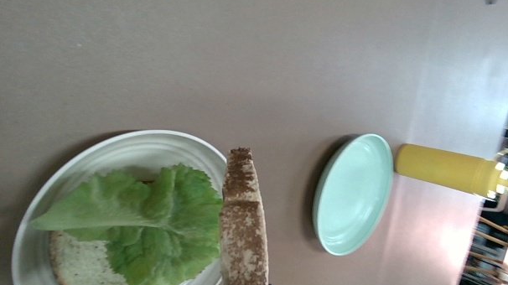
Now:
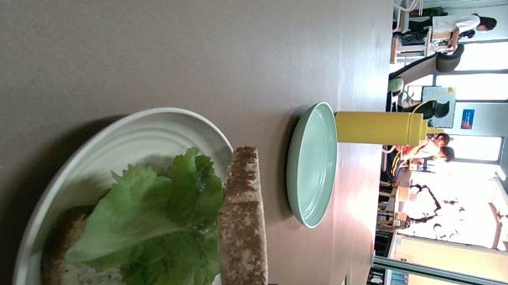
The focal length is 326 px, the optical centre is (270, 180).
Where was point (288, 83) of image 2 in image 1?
[333, 111]
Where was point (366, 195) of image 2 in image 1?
[448, 236]
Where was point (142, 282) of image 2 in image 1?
[122, 258]
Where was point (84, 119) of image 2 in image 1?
[99, 130]
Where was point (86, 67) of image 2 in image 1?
[107, 93]
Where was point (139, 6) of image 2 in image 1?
[162, 47]
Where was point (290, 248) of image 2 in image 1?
[312, 268]
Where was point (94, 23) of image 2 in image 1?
[118, 61]
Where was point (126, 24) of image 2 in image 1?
[147, 61]
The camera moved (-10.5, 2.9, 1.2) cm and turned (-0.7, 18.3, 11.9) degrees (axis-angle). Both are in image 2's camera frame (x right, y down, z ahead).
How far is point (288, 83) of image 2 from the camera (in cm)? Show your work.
Same point in image 1: (333, 111)
Lens distortion: small
With the camera's turn undone = (333, 111) rotated by (0.7, -18.3, -11.9) degrees = (213, 106)
Shift in x = 213 − 288 = -75 px
Pixels from centre = 213 − 270 = -57 px
Depth = (focal length × move right − pixels from centre × move ahead) ÷ shift = (326 × (-10.5) − (-57) × 1.2) ÷ (-75) = (-3423 − (-68.4)) ÷ (-75) = -3354.6 ÷ (-75) = 44.7 cm
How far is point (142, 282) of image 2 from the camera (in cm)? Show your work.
Same point in image 1: (122, 258)
Lens distortion: small
With the camera's turn undone = (122, 258) rotated by (0.7, -18.3, -11.9) degrees = (-3, 318)
Shift in x = -3 − 142 = -145 px
Pixels from centre = -3 − 270 = -273 px
Depth = (focal length × move right − pixels from centre × move ahead) ÷ shift = (326 × (-10.5) − (-273) × 1.2) ÷ (-145) = (-3423 − (-327.6)) ÷ (-145) = -3095.4 ÷ (-145) = 21.3 cm
